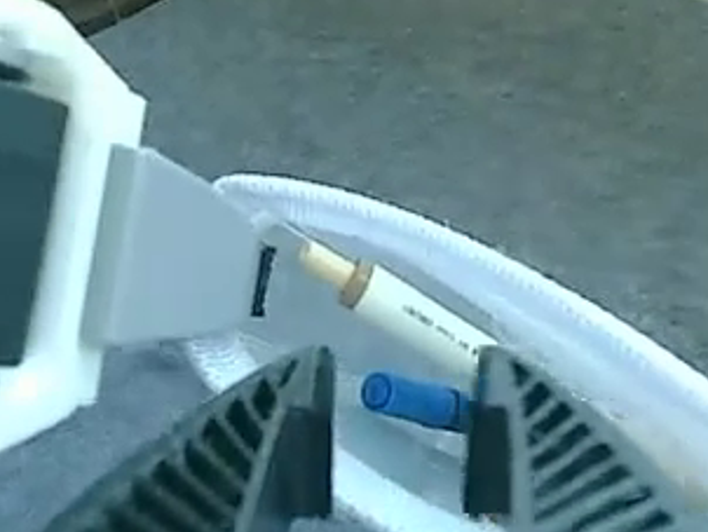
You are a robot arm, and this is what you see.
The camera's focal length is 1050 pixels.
Query: Next: pixel (603, 526) or pixel (629, 364), which is closer to the camera?
a. pixel (603, 526) b. pixel (629, 364)
Result: a
Query: Distance of pixel (500, 322) from the lens?
a. 10.4 centimeters b. 5.8 centimeters c. 3.2 centimeters d. 18.8 centimeters
Result: d
Query: what is distance between pixel (336, 228) and pixel (606, 50)
a. 18.6 centimeters b. 13.2 centimeters c. 26.2 centimeters d. 36.9 centimeters
Result: d
Query: Less than 60 centimeters from the camera: is that where pixel (554, 191) is?
a. No b. Yes
Result: b
Query: depth from camera for pixel (606, 50)
a. 73.6 centimeters b. 103.6 centimeters c. 52.3 centimeters d. 145.9 centimeters
Result: c
Query: Does the gap between the lens and pixel (266, 78) exceed 130 centimeters?
a. Yes b. No
Result: b
